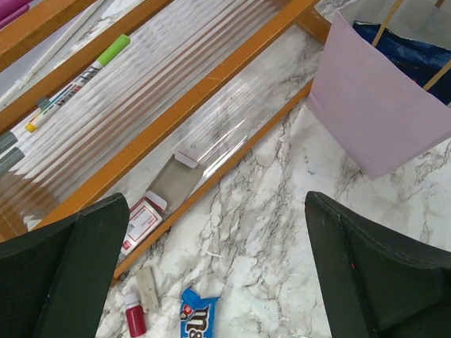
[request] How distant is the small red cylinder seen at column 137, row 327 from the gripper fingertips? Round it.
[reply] Estimated at 32 centimeters.
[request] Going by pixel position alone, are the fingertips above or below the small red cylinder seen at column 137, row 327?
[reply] The fingertips appear above the small red cylinder seen at column 137, row 327 in the frame.
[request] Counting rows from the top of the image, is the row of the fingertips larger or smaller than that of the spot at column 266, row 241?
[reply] The row number is smaller for the fingertips.
